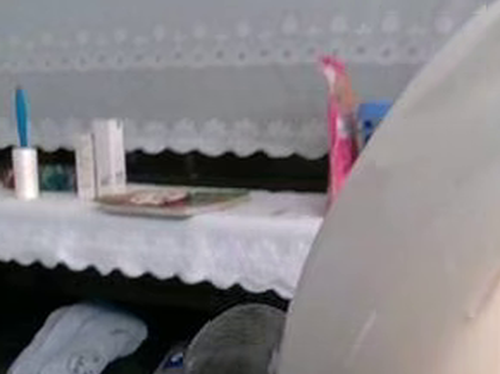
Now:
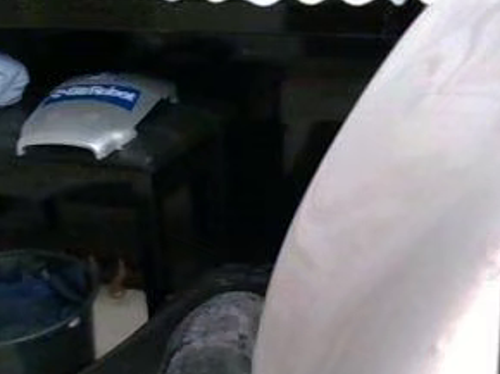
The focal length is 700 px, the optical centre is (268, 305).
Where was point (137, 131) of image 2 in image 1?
out of view
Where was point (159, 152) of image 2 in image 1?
out of view
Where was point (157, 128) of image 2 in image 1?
out of view
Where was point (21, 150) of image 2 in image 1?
out of view
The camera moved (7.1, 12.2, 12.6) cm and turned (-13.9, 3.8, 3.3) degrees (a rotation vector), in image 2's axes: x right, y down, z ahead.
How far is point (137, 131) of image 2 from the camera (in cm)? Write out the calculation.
Same point in image 1: out of view, so can't triangulate
Depth by eye ~ 93.8 cm
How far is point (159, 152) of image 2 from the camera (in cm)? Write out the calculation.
Same point in image 1: out of view, so can't triangulate
Depth by eye ~ 91.7 cm
